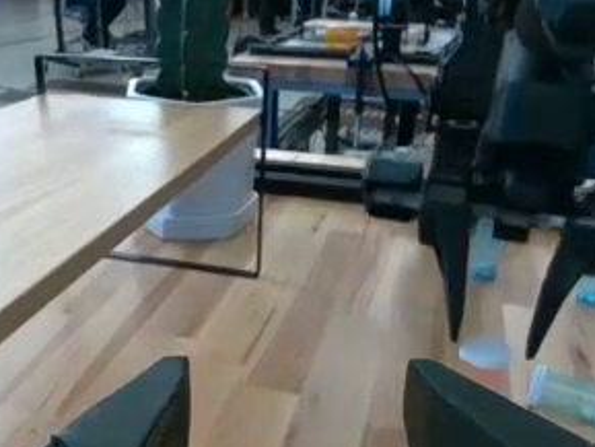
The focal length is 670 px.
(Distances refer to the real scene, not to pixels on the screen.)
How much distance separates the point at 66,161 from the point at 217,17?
27.2cm

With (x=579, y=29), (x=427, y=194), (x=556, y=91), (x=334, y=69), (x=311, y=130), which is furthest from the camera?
(x=311, y=130)

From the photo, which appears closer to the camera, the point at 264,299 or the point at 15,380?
the point at 15,380

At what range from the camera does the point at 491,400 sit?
8.9cm

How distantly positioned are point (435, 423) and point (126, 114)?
449 millimetres

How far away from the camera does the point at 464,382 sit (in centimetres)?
9.6

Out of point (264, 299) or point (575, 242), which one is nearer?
point (575, 242)

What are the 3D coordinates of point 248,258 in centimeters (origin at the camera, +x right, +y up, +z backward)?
(-4.7, -3.3, -62.0)

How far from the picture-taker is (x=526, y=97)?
375mm

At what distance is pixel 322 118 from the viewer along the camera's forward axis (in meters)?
2.76

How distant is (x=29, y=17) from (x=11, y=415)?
5054 millimetres

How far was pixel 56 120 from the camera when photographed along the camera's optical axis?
18.65 inches

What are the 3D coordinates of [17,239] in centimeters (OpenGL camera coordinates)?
(-12.0, -0.7, -27.8)

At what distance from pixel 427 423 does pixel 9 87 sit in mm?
4527

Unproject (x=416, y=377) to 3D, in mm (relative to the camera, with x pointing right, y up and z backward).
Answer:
(18, -24, -103)

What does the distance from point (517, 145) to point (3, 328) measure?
0.28 meters

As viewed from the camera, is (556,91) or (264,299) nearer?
(556,91)

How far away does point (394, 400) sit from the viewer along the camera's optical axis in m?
0.43

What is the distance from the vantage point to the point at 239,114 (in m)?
0.52

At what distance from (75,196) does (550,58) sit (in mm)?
254

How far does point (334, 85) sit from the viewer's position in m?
1.77

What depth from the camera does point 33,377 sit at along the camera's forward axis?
428 mm

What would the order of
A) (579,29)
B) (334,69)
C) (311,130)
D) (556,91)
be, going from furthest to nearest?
(311,130), (334,69), (556,91), (579,29)
